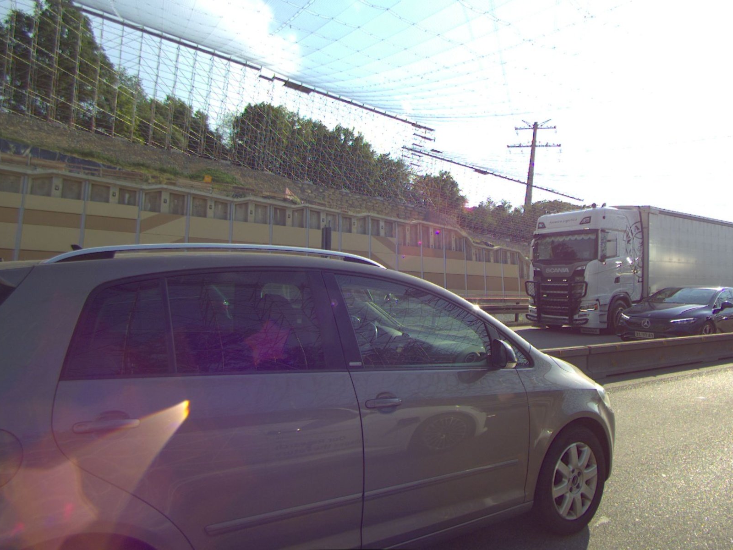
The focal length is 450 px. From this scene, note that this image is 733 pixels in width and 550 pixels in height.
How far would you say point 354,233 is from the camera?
6340 cm

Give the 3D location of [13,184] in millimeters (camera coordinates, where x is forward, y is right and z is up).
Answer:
(43267, -33861, 8400)

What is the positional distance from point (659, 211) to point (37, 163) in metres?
53.4

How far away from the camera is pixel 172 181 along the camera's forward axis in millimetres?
58164

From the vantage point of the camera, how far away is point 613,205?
14.2 metres

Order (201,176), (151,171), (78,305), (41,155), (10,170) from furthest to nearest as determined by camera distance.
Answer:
(201,176)
(151,171)
(41,155)
(10,170)
(78,305)

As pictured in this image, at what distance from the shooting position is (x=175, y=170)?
6402 cm

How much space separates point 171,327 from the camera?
7.94 ft

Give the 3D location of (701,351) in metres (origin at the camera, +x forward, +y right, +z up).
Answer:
(9.19, 6.81, -1.50)

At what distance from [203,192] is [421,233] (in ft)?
112

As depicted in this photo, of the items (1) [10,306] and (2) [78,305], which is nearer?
(1) [10,306]

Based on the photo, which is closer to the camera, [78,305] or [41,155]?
[78,305]

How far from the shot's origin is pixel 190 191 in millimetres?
51763

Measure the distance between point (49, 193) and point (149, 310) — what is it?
2039 inches

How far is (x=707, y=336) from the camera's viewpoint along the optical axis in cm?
944

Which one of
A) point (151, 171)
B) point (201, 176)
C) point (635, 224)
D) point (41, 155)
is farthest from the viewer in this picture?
point (201, 176)

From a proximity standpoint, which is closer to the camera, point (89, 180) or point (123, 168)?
point (89, 180)

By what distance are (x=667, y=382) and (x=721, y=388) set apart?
2.12ft

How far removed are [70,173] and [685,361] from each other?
52441 millimetres

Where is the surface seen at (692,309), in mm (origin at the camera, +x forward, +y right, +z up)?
(10391, 7496, -759)

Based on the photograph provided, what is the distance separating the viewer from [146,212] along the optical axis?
159 ft

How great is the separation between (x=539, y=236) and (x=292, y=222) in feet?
154

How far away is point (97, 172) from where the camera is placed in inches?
1905
